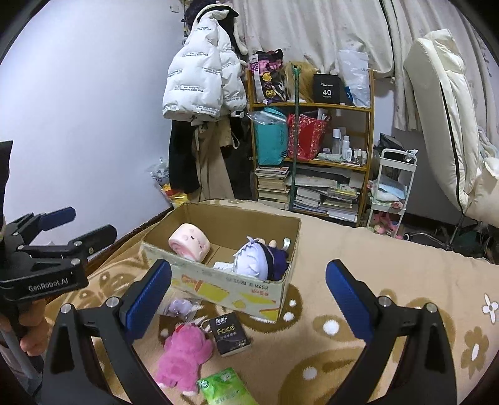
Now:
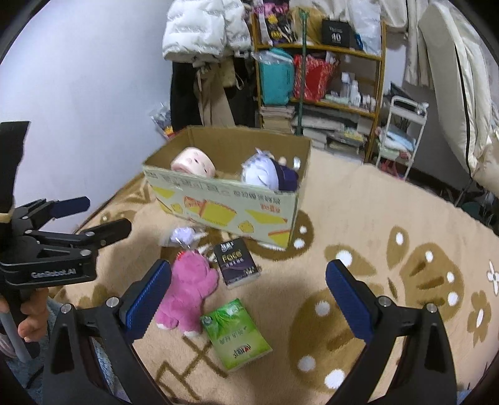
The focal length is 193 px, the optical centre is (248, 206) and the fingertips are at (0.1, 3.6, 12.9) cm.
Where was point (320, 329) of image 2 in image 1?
[307, 390]
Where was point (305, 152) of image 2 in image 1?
[294, 231]
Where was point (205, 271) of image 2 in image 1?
[201, 343]
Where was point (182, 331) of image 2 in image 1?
[180, 390]
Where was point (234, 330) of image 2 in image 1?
[228, 393]
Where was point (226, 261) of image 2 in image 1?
[220, 334]
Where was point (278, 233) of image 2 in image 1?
[269, 310]
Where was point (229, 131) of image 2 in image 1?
[223, 208]
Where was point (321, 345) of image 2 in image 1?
[308, 403]
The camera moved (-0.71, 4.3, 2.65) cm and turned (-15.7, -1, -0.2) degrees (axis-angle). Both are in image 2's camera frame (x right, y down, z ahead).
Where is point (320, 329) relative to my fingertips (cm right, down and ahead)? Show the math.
In image 1: (307, 390)
Lens distortion: too large to triangulate
Depth by eye ≈ 19.1 cm
Right of the camera ≈ 8.9 cm
Down from the camera ≈ 15.2 cm
Offset = (right, down, depth) − fingertips = (8.9, 15.2, 19.1) − (0.1, 3.6, 12.9) = (8.8, 11.6, 6.2) cm
Between the fingers? no
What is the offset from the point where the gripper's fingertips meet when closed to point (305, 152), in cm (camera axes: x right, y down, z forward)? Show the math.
In image 1: (294, 231)
Lens distortion: too large to triangulate
Depth by eye ≈ 30.4 cm
Right of the camera ≈ 9.4 cm
Down from the camera ≈ -9.1 cm
Offset = (right, down, depth) − fingertips = (9.4, -9.1, 30.4) − (0.1, 3.6, 12.9) = (9.3, -12.7, 17.5) cm
Between the fingers? no
